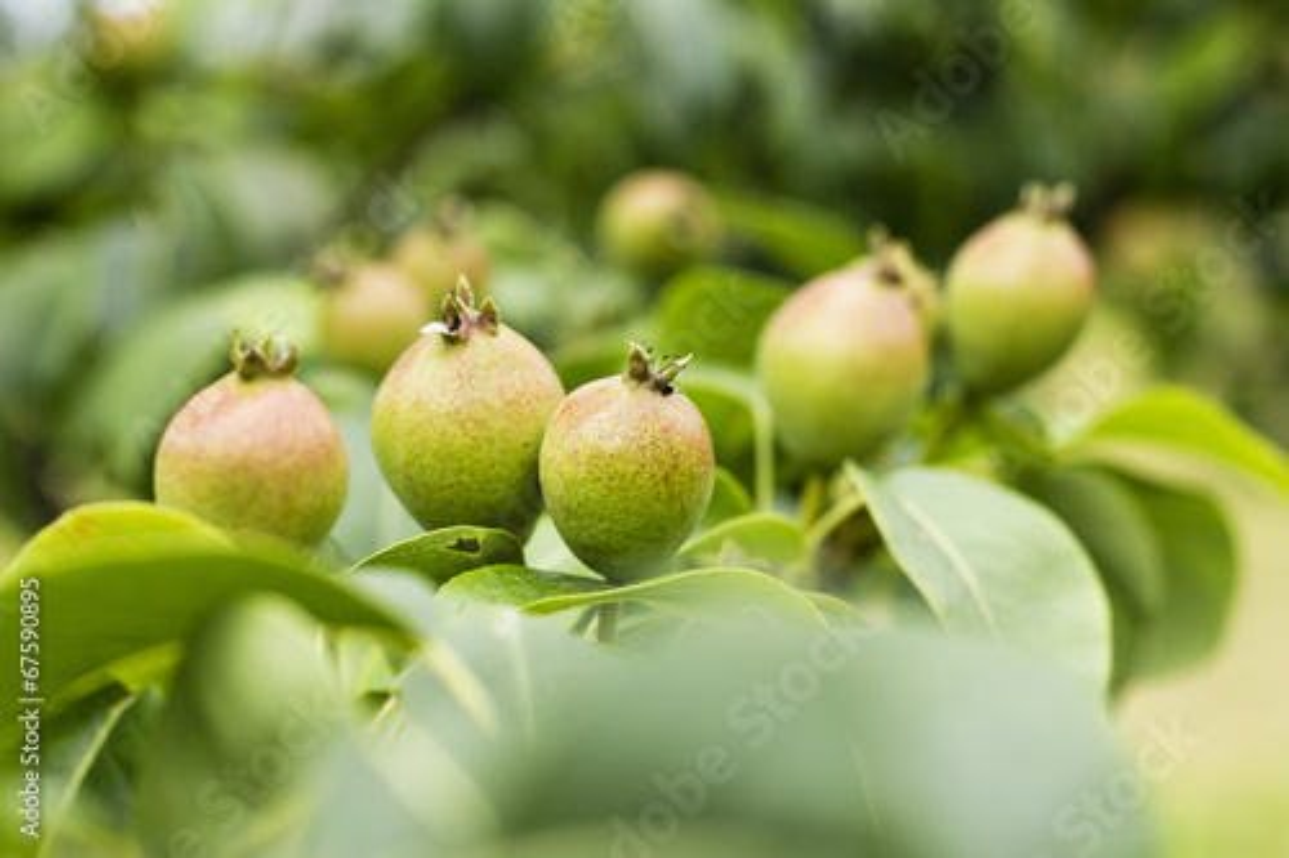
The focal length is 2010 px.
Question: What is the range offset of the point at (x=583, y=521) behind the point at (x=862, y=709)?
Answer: Something like 72mm.

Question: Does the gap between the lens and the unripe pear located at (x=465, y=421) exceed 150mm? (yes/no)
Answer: Yes.

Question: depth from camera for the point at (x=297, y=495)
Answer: 306mm or so.

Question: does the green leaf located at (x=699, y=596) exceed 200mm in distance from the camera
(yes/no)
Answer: Yes.

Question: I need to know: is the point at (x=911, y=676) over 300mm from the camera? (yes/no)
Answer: No.

